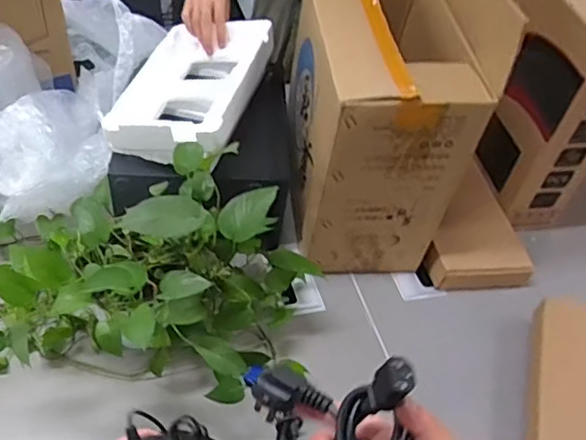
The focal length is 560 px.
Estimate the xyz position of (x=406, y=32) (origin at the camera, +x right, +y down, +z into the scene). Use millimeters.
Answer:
(189, -323, 1135)

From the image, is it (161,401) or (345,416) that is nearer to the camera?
(345,416)

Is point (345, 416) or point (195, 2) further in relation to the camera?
point (195, 2)

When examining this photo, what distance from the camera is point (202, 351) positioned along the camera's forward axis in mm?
676

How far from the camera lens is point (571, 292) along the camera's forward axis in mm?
1236

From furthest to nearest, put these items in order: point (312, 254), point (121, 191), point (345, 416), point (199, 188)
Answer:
point (312, 254) → point (121, 191) → point (199, 188) → point (345, 416)

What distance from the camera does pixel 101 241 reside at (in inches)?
26.48

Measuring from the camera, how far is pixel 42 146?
35.19 inches

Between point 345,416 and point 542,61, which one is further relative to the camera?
point 542,61

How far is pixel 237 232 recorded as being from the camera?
29.78 inches

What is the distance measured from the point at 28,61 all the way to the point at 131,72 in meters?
0.199

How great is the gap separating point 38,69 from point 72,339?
59.6cm

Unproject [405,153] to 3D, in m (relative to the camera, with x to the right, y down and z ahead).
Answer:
(0.150, -0.086, 0.858)

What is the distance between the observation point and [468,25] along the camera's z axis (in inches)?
36.94

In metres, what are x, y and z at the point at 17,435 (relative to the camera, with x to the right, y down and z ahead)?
(-0.416, 0.323, 0.745)

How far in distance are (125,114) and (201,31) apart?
232 mm

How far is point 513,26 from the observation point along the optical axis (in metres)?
0.798

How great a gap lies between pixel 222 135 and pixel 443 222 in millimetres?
410

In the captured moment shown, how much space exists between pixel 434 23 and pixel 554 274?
55.7 cm

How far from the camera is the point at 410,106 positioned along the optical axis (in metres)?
0.799

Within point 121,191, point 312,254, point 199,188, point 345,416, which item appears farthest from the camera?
point 312,254

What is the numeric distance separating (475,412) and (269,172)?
508 mm

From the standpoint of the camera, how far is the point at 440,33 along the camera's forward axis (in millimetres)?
1033
